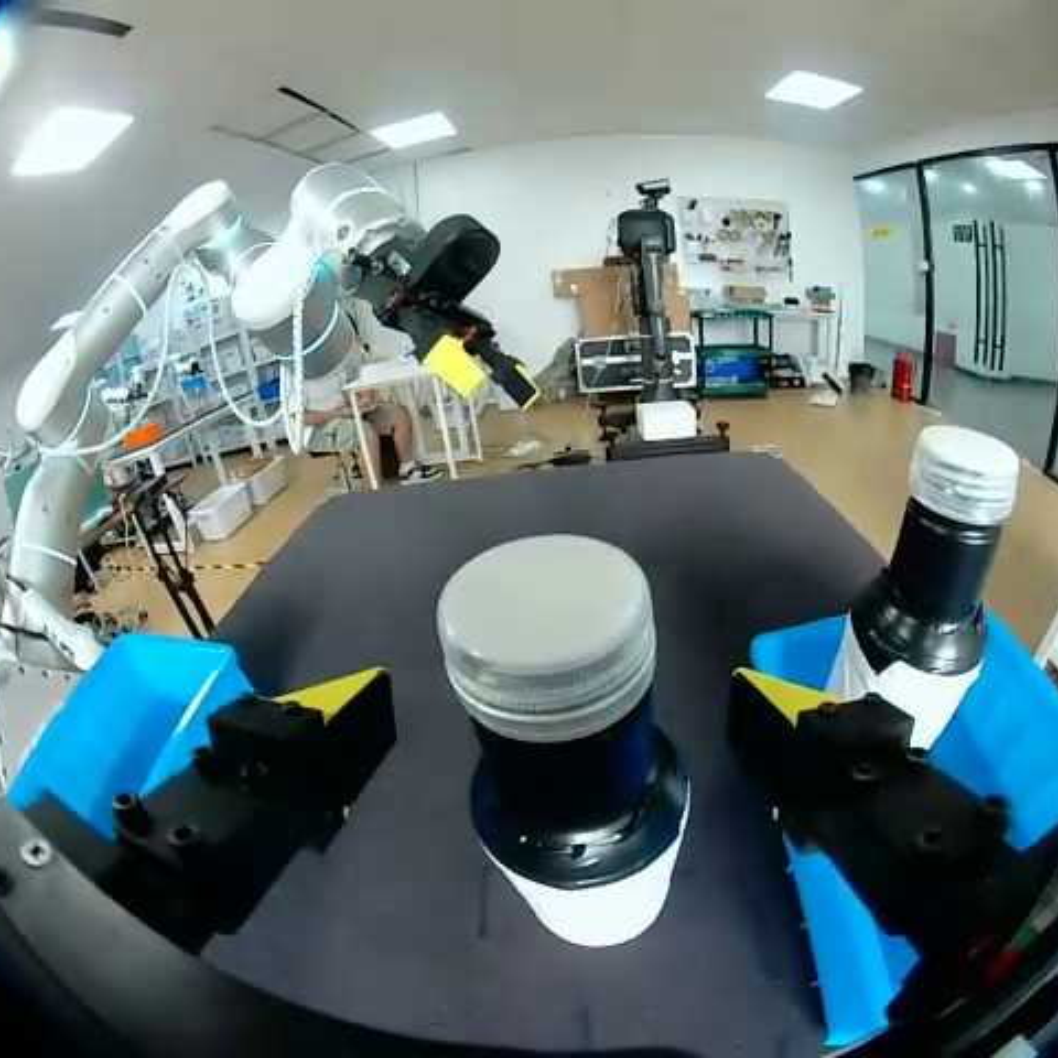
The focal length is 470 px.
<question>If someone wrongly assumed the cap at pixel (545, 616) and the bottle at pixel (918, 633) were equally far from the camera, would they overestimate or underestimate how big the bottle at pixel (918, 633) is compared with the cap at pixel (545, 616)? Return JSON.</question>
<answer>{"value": "underestimate"}</answer>
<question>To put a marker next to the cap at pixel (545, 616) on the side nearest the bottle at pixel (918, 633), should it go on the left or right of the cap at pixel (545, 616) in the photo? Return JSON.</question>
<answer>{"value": "right"}</answer>
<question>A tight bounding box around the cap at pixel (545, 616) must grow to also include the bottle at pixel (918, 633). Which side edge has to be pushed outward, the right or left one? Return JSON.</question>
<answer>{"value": "right"}</answer>
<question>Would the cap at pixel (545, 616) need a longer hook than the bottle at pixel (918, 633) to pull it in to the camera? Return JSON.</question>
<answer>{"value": "no"}</answer>
